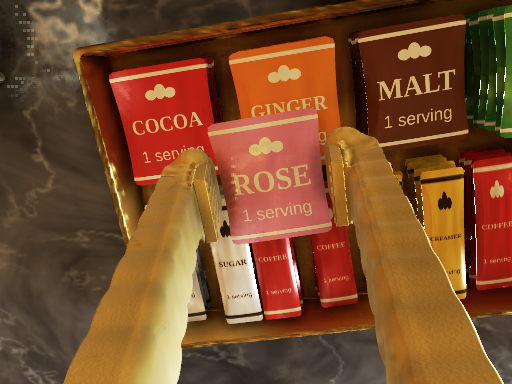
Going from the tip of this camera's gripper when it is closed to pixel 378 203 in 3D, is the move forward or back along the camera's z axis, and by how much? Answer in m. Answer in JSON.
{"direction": "back", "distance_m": 0.084}

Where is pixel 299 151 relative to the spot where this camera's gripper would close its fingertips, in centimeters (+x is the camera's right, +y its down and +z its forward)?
(1.4, -1.3, -1.0)

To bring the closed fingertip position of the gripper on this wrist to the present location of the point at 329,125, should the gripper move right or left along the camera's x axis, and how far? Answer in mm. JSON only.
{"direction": "right", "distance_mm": 38}

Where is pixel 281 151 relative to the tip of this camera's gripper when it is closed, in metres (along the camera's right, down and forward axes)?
(0.005, -0.013, -0.010)

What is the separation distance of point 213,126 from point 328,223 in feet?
0.268

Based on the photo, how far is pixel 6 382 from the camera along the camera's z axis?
439 mm

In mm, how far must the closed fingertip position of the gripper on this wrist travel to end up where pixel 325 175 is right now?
112

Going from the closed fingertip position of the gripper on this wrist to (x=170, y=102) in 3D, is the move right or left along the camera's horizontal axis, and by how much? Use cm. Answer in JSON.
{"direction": "left", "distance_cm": 6.4}

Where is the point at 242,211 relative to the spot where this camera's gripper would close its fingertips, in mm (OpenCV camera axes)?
(-16, 18, 4)

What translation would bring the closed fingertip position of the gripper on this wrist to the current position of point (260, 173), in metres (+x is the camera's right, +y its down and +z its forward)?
(-0.006, -0.002, -0.006)

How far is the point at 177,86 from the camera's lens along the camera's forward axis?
0.282 m

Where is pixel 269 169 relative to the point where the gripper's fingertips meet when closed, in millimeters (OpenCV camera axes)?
(-1, -4, -7)

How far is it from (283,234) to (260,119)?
0.216 ft

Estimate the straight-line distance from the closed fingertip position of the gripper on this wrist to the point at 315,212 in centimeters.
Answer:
3.0

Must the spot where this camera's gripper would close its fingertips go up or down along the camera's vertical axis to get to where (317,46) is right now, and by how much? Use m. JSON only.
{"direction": "up", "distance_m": 0.080}

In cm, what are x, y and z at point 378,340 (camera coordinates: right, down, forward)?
(3.3, 4.0, 11.7)

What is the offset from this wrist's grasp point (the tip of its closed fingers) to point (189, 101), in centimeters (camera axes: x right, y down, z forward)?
(-5.1, -5.1, 5.0)

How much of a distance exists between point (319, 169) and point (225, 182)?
0.164 feet

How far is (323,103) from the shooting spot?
27.0 cm

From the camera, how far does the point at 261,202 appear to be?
234 mm
